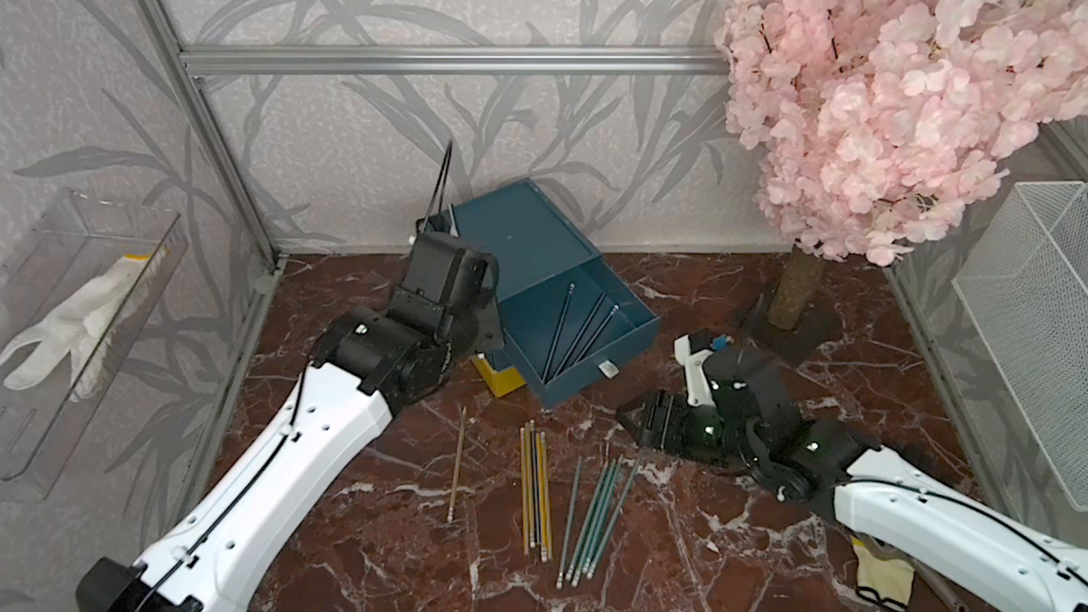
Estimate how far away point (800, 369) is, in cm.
107.0
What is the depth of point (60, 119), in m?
0.761
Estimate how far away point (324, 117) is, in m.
1.053
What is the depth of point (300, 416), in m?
0.470
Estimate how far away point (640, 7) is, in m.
0.927
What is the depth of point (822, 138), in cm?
69.4
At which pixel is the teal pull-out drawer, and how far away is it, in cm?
(569, 328), 92.5 cm
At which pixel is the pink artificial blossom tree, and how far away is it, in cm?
(879, 87), 62.2 cm
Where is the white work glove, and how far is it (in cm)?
(82, 328), 64.8 cm
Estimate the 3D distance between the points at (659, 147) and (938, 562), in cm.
77.3
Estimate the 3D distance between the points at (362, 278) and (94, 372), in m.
0.572
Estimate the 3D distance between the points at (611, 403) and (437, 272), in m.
0.548
